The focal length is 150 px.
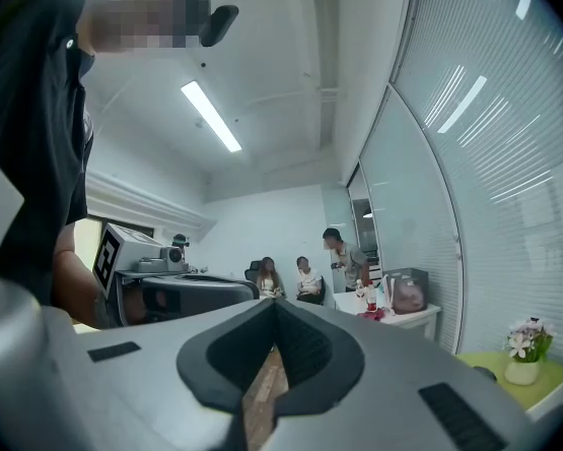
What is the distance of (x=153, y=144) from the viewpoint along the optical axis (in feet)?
6.435

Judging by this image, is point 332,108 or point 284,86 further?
point 332,108

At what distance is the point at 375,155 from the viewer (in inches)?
53.91

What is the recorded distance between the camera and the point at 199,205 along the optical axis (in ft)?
10.396

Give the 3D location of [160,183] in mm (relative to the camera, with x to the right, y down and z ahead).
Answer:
(-2113, -734, 2184)

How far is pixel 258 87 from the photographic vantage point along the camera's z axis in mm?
1668

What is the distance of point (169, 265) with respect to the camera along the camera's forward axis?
16.3 centimetres

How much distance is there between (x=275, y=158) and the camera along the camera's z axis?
10.344 ft

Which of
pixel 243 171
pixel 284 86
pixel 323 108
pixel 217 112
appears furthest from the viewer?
pixel 243 171

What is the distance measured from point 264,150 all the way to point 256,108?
41.30 inches

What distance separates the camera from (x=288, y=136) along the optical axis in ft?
8.870

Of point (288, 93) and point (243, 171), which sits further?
point (243, 171)

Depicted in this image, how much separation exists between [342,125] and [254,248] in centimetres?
261.0

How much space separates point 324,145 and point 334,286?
9.050 ft

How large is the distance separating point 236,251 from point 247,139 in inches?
85.92

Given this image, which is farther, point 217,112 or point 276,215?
point 276,215

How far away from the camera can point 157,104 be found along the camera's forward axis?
1.481m

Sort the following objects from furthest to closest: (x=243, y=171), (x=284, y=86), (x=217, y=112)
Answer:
(x=243, y=171), (x=284, y=86), (x=217, y=112)

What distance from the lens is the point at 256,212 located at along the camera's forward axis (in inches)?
117.20

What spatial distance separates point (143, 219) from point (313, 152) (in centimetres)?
343.6

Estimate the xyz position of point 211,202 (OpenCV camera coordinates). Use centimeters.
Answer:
(-159.6, -51.9, 325.9)

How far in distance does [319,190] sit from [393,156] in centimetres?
174.6

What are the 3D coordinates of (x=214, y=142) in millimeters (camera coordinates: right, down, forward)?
(-1269, -1581, 2538)
